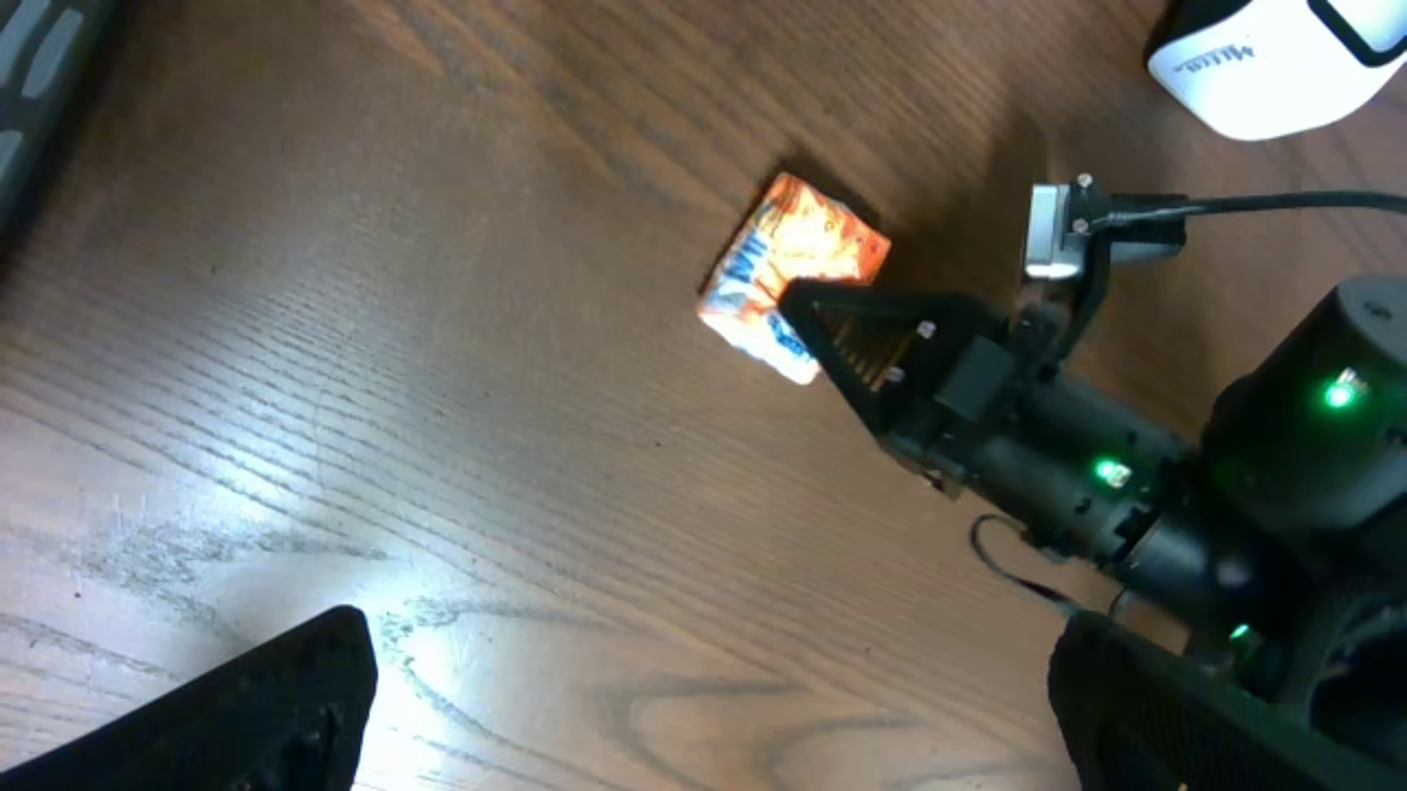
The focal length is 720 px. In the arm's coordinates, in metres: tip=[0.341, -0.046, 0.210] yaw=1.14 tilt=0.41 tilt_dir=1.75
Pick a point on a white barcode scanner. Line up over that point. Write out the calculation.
White barcode scanner: pixel (1271, 64)
Where the gripper would land: (528, 367)
Error right in the image ≈ 0.327 m
Error up in the image ≈ 0.134 m
Image right, in the arm's axes = (cos(yaw), sin(yaw)) = (cos(1.14), sin(1.14)) = (0.418, 0.909)
Image up, in the arm's axes = (-sin(yaw), cos(yaw)) = (-0.909, 0.418)
Move = error right × image right + error up × image up = 0.327 × (0.418, 0.909) + 0.134 × (-0.909, 0.418) = (0.015, 0.353) m
Target = tip + move = (0.341, -0.046) + (0.015, 0.353) = (0.356, 0.307) m
Distance to move = √(0.015² + 0.353²) = 0.353 m
Already lined up (within 0.02 m)? 0.353 ≥ 0.02, so no
